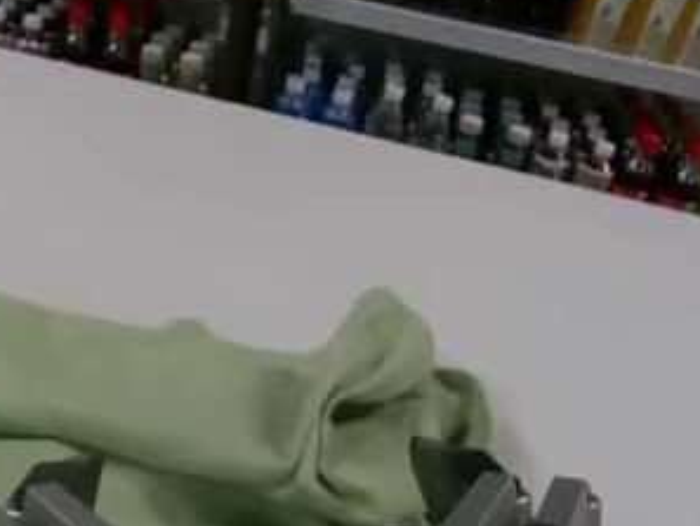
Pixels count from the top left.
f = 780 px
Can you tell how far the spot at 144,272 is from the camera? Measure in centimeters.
39.7 cm
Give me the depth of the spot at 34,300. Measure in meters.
0.355 m
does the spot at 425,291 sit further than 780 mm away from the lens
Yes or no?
no
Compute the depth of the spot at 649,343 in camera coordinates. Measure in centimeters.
45.6 cm
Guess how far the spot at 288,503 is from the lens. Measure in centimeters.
28.1 cm
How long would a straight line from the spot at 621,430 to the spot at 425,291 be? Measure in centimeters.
12.2 cm
